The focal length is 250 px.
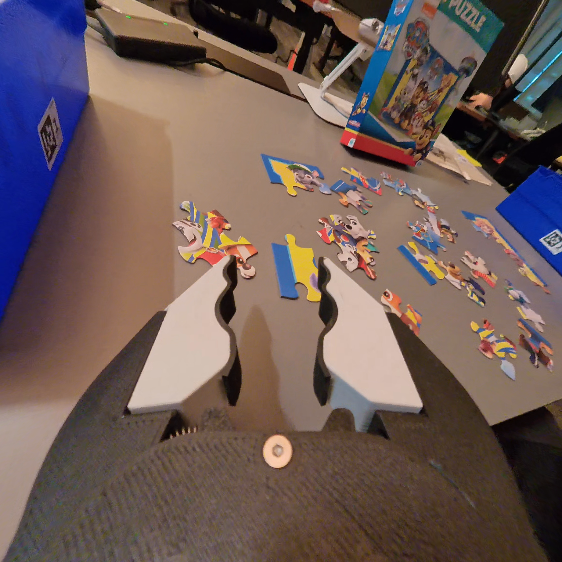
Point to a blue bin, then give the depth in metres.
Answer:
(23,143), 0.130 metres

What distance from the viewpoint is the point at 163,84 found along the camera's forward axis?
1.065ft

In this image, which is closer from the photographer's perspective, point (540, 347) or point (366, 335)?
point (366, 335)

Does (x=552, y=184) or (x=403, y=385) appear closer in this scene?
(x=403, y=385)

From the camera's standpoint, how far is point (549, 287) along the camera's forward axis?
42.3cm

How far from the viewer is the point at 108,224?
0.581ft

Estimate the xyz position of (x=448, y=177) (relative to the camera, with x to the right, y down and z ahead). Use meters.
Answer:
(0.395, -0.243, 0.578)

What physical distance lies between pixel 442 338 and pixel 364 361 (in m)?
0.218

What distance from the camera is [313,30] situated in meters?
1.433

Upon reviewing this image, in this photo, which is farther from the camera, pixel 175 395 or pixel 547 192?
pixel 547 192

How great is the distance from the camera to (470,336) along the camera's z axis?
25.9 cm

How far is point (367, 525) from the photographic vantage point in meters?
0.040

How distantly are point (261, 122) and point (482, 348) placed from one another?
0.406m

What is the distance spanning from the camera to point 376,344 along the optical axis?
0.079 meters

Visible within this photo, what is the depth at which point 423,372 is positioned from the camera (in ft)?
0.230

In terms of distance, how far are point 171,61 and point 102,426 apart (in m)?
0.476

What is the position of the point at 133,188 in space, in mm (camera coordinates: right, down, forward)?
(-122, -76, 204)

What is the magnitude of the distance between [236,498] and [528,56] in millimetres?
7891

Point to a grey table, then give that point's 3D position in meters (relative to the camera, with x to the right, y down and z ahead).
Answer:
(210, 124), at (-0.087, -0.196, 0.311)
